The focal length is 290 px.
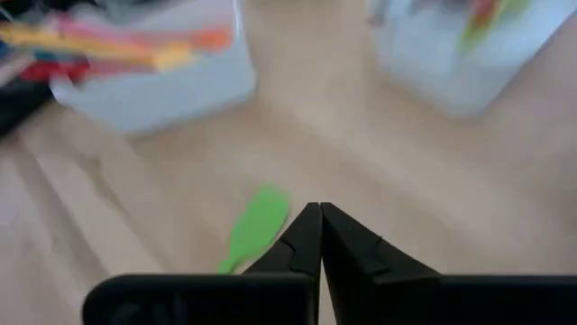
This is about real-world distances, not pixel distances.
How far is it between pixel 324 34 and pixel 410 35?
119 millimetres

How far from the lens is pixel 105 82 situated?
26.7 cm

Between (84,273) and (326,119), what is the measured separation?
0.899 feet

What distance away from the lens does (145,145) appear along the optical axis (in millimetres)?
322

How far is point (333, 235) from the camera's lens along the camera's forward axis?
0.268 feet

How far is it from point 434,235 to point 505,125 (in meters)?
0.120

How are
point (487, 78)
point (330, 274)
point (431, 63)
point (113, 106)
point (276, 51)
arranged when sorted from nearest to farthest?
1. point (330, 274)
2. point (487, 78)
3. point (431, 63)
4. point (113, 106)
5. point (276, 51)

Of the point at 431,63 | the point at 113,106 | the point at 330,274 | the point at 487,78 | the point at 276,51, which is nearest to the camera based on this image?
the point at 330,274

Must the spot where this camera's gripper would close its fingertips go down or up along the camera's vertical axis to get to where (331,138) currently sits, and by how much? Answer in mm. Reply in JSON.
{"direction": "up", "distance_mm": 44}

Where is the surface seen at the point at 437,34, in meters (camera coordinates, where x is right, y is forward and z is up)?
(0.116, 0.228, 0.102)

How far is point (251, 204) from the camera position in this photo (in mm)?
269

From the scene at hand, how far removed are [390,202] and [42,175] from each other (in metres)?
0.381

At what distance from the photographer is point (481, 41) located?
205mm

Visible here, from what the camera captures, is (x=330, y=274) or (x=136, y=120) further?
(x=136, y=120)

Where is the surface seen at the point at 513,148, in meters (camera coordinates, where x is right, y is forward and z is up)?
(0.188, 0.244, 0.014)

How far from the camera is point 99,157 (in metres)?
0.328

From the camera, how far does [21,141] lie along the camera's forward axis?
1.193 ft

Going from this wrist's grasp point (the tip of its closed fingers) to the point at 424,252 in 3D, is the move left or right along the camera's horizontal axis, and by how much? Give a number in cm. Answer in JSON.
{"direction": "right", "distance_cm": 9.4}

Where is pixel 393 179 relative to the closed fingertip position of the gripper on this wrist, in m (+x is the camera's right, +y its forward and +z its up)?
(0.080, 0.146, 0.006)

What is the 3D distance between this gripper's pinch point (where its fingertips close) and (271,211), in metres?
0.158

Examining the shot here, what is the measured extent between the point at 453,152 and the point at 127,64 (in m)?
0.301

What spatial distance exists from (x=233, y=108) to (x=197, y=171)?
78mm

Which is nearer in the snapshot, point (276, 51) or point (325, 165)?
point (325, 165)

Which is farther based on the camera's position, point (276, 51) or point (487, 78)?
point (276, 51)

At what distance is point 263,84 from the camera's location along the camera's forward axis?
32.7 cm

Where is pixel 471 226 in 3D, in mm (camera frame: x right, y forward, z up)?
(141, 226, -48)

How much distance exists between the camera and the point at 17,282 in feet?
0.923
